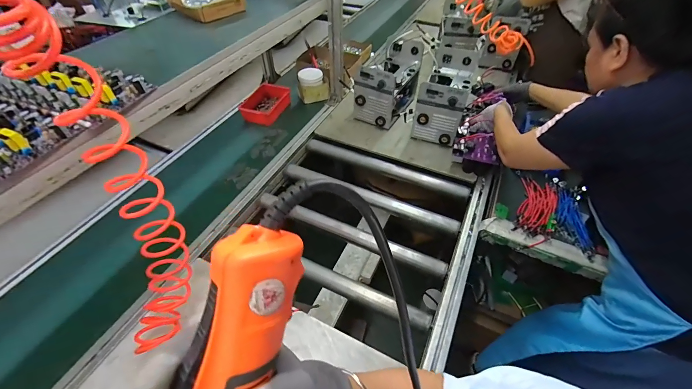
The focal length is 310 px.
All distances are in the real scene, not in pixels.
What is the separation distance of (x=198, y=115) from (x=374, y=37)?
1101 millimetres

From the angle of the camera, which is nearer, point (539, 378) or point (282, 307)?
point (282, 307)

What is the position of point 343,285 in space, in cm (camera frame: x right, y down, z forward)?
(-0.5, 22.6, 75.6)

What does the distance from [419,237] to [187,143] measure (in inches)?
46.18

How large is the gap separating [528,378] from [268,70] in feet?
4.53

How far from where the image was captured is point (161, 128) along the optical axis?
1.13 m

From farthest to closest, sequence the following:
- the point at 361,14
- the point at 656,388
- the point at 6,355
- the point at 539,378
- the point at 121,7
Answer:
the point at 361,14, the point at 121,7, the point at 6,355, the point at 656,388, the point at 539,378

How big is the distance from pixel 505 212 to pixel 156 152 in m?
1.14

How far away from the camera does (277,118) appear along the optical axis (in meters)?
1.20

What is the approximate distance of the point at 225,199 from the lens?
96.0 centimetres

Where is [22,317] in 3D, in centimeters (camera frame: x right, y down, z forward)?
(-79.5, 30.4, 75.2)

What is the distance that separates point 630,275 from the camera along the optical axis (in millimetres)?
587

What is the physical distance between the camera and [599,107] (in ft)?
1.87

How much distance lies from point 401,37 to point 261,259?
1207mm

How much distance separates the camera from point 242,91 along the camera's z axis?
4.151ft

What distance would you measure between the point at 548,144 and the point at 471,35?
3.009ft

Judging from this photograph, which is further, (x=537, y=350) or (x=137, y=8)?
(x=137, y=8)

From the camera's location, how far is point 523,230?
31.37 inches

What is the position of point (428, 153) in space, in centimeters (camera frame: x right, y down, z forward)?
(29.1, -14.3, 107.7)

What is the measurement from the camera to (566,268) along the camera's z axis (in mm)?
773

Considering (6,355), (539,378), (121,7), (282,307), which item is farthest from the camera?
(121,7)

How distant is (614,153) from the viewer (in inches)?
23.06

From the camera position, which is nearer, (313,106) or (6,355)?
(6,355)
